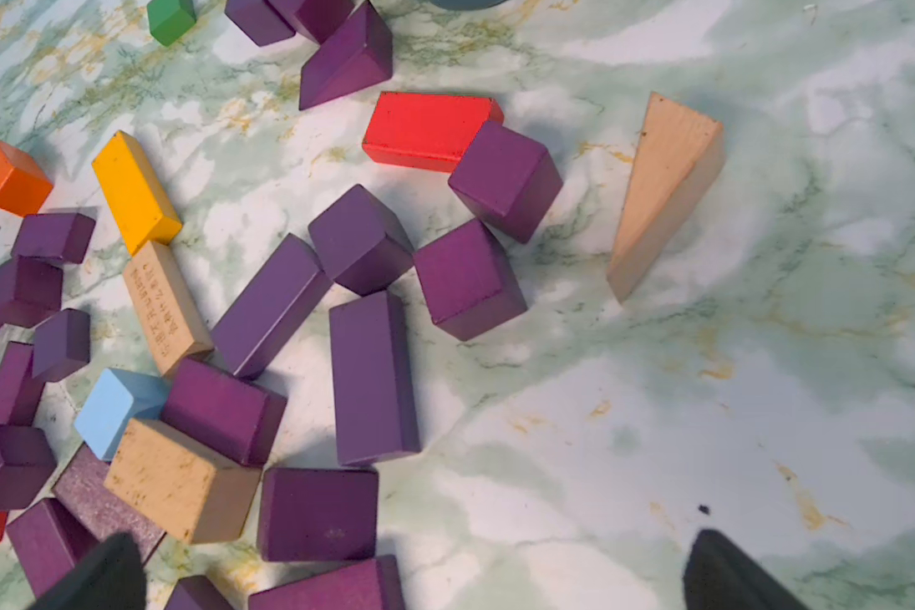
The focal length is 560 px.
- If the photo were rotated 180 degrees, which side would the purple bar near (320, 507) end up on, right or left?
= right
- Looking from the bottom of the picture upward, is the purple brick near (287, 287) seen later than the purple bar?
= yes
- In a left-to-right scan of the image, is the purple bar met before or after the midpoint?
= before
